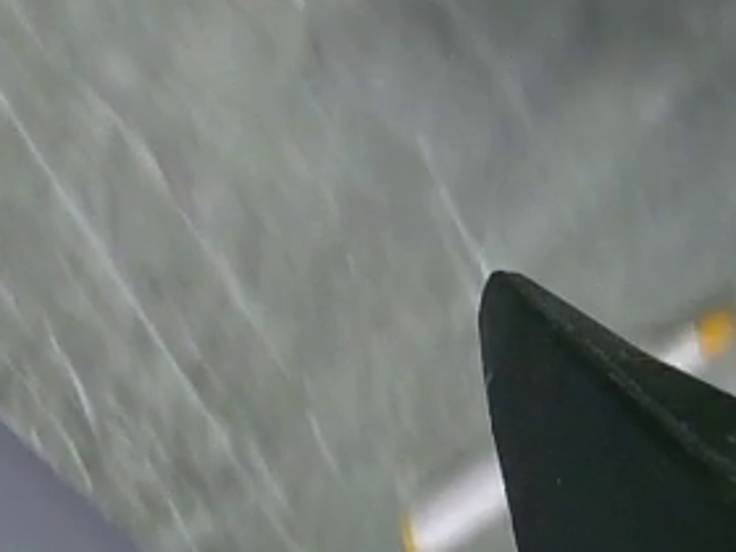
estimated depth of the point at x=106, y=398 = 315 mm.
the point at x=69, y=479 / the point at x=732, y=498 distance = 310 mm.
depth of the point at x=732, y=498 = 76 mm.
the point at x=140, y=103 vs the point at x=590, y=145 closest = The point at x=590, y=145.
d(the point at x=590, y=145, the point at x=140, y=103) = 106 mm.
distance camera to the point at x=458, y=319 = 236 mm.
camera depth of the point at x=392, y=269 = 235 mm.
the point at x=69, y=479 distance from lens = 354 mm.
